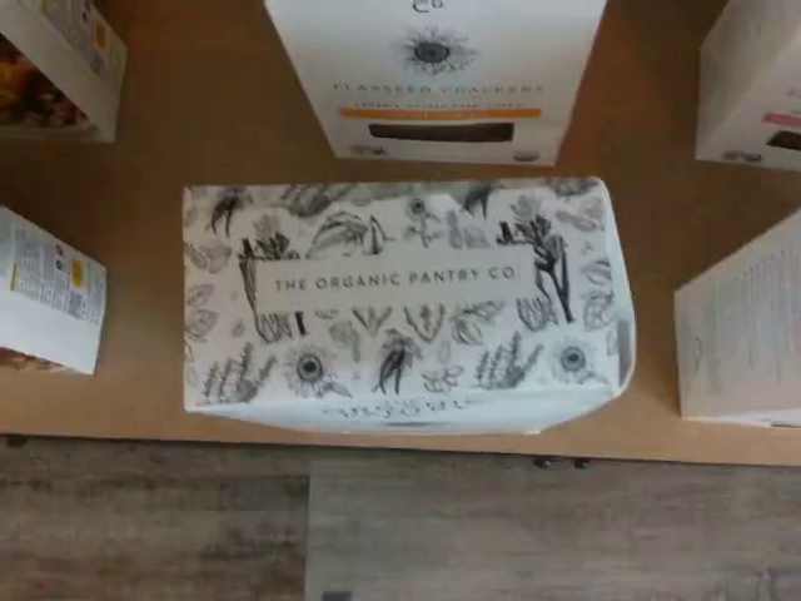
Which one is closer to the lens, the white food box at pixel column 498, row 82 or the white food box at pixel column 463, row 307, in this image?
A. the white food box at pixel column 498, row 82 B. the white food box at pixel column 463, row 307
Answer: B
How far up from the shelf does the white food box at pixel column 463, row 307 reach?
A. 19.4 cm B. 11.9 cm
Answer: A
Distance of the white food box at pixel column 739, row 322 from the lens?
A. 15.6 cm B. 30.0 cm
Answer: B
